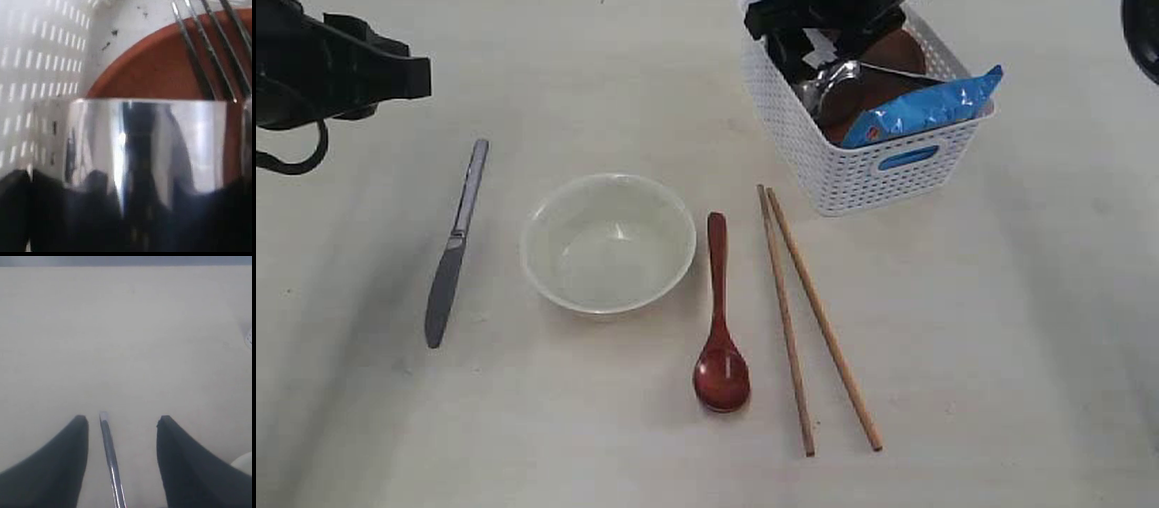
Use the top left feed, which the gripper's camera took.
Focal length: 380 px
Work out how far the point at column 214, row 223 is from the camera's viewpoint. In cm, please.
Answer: 9.6 centimetres
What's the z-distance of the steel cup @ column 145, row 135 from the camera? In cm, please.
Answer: 8.9 centimetres
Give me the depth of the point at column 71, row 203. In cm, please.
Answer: 9.7 centimetres
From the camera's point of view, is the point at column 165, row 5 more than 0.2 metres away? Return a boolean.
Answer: false
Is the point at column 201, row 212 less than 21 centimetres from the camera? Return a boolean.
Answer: true
